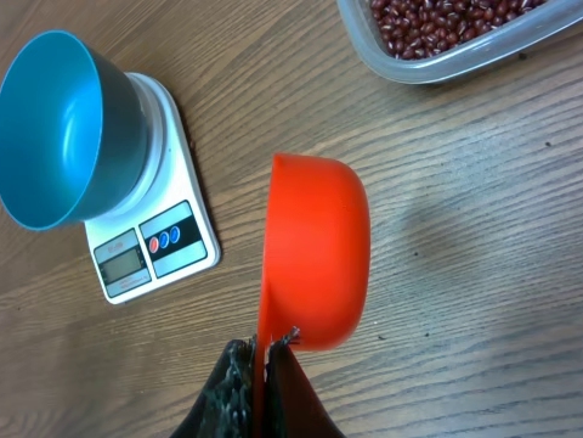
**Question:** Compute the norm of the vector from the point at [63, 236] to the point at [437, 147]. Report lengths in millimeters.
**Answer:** 427mm.

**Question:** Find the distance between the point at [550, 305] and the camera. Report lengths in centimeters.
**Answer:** 24.2cm.

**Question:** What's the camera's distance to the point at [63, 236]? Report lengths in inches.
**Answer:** 18.2in.

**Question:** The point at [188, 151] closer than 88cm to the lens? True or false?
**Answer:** True.

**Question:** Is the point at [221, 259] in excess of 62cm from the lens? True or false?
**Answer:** False.

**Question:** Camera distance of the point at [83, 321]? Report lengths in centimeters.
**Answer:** 43.9cm.

